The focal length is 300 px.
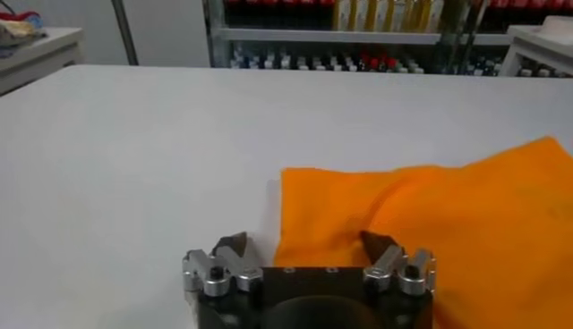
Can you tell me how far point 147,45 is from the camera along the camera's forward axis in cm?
172.9

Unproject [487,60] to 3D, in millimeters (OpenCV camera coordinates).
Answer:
(912, -495, 1329)

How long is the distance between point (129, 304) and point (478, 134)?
0.429m

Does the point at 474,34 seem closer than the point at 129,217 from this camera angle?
No

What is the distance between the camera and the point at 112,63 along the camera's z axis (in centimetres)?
178.5

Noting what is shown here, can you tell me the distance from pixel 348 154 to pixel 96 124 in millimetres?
331

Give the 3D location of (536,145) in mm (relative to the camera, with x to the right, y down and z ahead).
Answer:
(304, -29, 356)

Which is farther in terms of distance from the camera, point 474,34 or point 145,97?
point 474,34

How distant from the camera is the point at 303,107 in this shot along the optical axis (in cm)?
44.0

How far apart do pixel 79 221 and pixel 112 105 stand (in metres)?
0.239

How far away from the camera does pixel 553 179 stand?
0.309 m

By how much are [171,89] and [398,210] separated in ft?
1.322

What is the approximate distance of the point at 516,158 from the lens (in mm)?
337

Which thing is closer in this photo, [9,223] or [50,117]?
[9,223]

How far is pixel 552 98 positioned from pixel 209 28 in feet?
3.312

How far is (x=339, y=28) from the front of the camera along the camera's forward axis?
116.2 cm

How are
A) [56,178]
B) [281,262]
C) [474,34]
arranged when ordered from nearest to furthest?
1. [281,262]
2. [56,178]
3. [474,34]

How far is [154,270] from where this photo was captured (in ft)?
0.715

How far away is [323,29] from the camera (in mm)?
1157

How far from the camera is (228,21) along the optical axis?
3.857 ft

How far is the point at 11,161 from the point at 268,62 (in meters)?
1.046

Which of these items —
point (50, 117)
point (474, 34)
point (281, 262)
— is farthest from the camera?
point (474, 34)

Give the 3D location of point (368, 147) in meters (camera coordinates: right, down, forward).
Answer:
(0.099, -0.026, 0.357)
